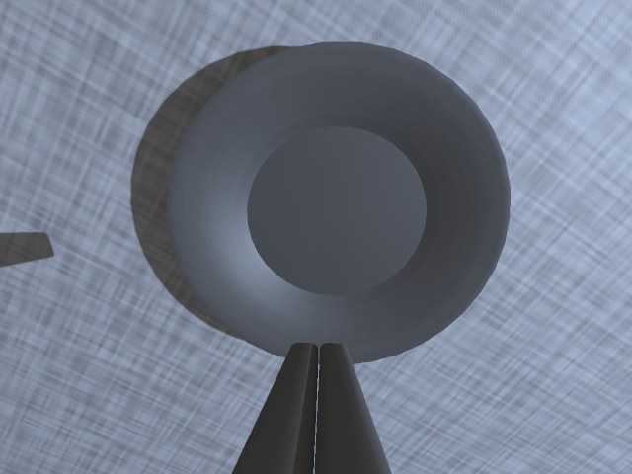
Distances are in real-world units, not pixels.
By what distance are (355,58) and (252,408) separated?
0.20 m

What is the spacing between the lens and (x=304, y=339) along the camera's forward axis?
22.2cm

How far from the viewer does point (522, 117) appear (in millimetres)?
191

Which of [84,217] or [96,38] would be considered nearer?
[96,38]

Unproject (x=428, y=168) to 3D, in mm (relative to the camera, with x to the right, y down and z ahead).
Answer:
(51, -32, 194)

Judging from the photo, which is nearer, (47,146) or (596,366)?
(47,146)

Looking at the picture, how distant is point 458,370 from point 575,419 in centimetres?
8.5

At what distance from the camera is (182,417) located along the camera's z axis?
262 mm

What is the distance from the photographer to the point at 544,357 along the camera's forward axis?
24.3 cm

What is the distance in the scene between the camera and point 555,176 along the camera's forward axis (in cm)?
20.2

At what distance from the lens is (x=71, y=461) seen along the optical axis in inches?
10.92

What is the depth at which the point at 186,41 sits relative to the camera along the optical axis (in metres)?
0.18

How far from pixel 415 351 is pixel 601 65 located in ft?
0.54

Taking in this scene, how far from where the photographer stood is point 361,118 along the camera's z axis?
0.609 feet

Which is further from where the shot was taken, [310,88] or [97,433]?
[97,433]

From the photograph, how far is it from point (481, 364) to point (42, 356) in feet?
0.83

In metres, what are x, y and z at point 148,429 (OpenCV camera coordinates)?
(-0.105, 0.121, 0.266)
